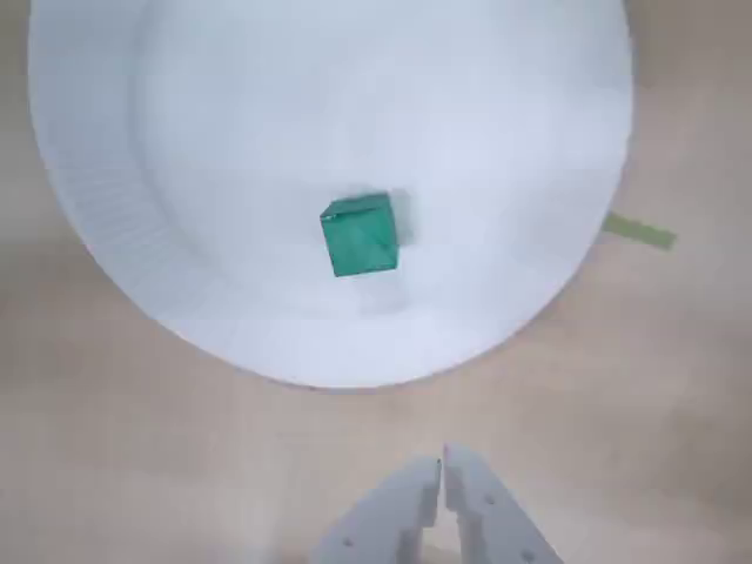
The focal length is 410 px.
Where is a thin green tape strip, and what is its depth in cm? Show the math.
Position in the image: (640, 232)
Endpoints: (605, 220), (673, 243)
Size in pixels = sqrt((673 - 605)^2 + (243 - 220)^2) = 72 px
Actual size: about 2.5 cm
Distance = focal length * actual size / size in pixels = 410 * 2.5 / 72 = 14.2 cm
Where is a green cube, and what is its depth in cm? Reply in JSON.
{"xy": [360, 234], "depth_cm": 12.0}
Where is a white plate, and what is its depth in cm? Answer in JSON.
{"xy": [176, 272], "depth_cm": 14.8}
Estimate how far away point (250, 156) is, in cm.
13.5
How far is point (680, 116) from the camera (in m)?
0.121
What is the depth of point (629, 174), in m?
0.128
